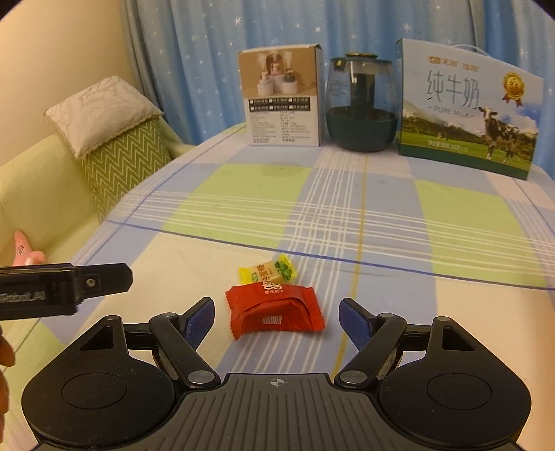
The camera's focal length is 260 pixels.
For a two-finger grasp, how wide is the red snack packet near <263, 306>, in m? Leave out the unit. 0.034
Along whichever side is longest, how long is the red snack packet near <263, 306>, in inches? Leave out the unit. 2.4
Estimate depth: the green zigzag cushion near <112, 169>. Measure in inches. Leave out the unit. 34.4
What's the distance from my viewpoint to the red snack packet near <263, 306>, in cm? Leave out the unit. 17.0
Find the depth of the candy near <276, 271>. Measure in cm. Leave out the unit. 20.8
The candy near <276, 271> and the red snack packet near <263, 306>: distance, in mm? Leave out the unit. 43
